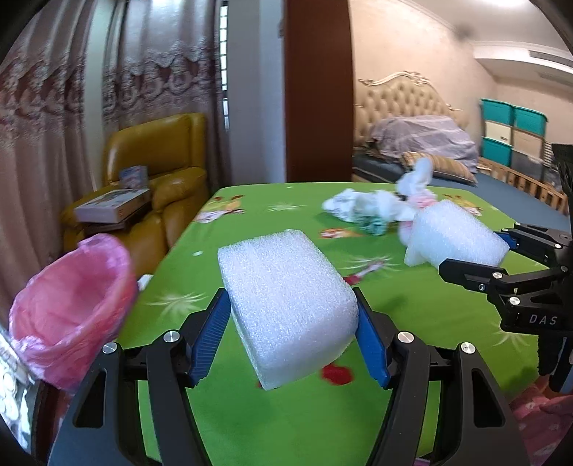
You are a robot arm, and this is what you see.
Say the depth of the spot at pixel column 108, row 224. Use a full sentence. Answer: Seen from the camera, the spot at pixel column 108, row 224 lies at a depth of 80.6 centimeters.
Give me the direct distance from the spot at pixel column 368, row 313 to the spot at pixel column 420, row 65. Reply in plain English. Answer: Straight-line distance, the spot at pixel column 368, row 313 to the spot at pixel column 420, row 65: 298.4 centimeters.
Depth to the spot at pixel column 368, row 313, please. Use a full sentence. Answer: The distance from the camera to the spot at pixel column 368, row 313 is 9.1 centimeters.
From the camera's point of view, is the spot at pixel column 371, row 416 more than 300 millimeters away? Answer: No.
